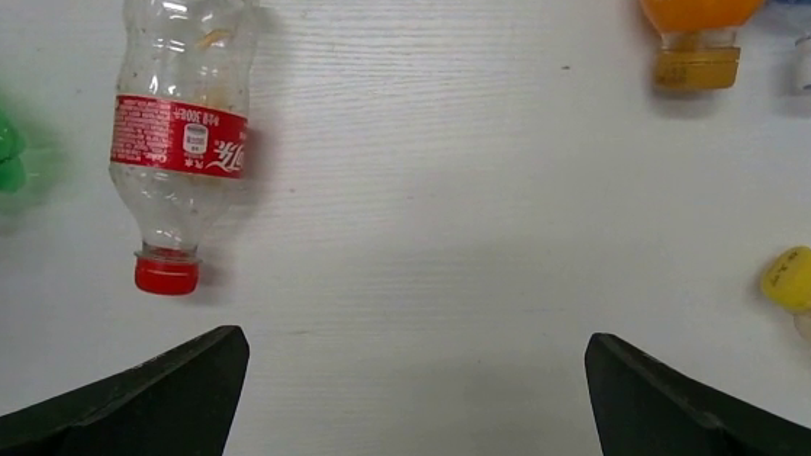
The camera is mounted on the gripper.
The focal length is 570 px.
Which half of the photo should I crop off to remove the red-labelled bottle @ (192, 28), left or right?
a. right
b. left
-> b
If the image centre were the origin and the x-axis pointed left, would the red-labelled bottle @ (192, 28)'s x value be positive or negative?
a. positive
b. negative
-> a
